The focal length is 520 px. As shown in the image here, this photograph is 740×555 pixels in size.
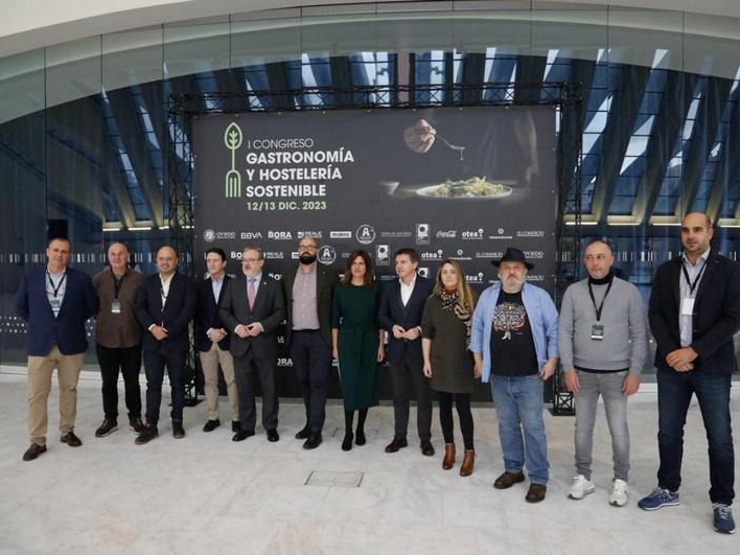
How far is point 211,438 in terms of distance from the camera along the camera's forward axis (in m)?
4.43

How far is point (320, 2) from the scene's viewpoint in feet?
20.2

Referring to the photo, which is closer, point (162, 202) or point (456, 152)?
point (456, 152)

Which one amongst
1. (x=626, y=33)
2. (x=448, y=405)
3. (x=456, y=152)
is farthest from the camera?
(x=626, y=33)

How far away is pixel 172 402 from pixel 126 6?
457 centimetres

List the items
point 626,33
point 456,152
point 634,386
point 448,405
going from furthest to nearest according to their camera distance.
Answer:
point 626,33 → point 456,152 → point 448,405 → point 634,386

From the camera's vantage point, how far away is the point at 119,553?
2.63 metres

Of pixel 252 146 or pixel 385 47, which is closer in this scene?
pixel 252 146

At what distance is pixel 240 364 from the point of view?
4366 mm

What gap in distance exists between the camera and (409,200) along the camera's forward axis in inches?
204

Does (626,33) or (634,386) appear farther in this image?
(626,33)

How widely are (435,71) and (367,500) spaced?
5.06 meters

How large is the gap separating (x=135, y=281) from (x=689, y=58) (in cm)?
659

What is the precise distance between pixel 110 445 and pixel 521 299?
3.43 m

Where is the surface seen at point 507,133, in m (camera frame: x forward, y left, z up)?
(5.06, -1.34, 1.40)

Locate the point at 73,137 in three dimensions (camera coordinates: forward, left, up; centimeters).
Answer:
(688, 388, 184)

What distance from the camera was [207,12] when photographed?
6168 millimetres

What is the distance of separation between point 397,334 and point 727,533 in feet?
7.41

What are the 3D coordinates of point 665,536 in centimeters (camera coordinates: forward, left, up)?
(276, -157, -138)

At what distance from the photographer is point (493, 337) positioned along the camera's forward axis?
10.7 feet

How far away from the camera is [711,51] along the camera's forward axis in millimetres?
6159

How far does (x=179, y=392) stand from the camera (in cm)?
451

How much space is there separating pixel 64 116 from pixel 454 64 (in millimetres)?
5130
